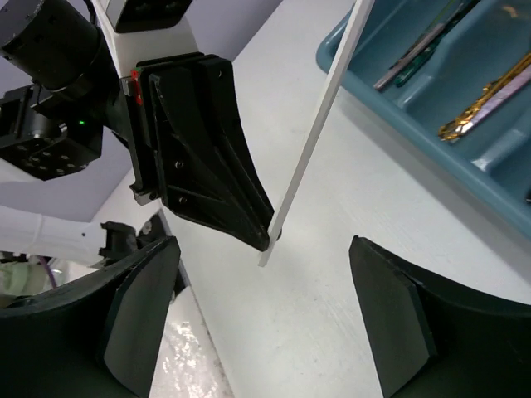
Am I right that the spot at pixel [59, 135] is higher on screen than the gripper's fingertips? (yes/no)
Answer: yes
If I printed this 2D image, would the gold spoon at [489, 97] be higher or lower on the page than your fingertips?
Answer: higher
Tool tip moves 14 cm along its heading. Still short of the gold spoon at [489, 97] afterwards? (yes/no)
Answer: yes
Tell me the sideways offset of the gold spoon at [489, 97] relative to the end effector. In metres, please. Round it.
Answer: right 0.26 m
